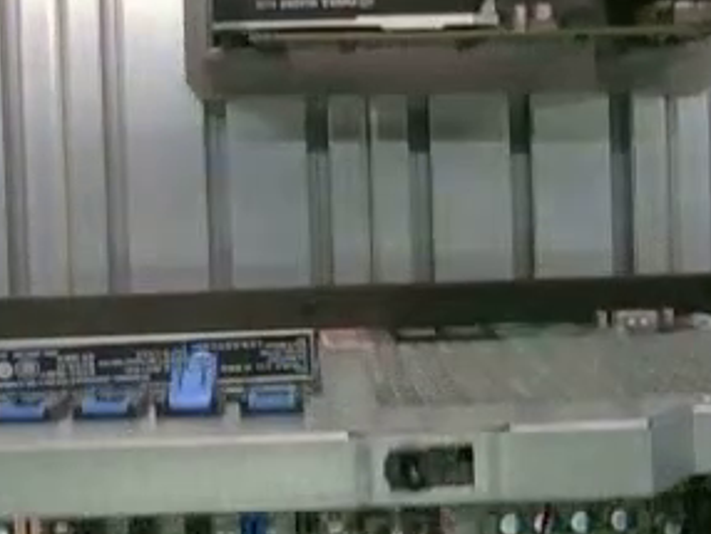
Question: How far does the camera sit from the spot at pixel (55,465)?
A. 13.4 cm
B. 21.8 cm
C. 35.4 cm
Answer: B.

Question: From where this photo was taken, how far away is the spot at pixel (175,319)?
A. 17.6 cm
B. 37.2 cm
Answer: B.

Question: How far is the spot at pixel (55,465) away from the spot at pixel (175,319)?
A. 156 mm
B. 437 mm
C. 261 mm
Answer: A.

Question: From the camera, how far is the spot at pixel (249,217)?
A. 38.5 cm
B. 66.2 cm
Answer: A.

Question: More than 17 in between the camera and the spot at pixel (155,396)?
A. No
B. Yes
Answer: A.

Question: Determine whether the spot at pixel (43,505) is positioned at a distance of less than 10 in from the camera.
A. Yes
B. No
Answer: A.

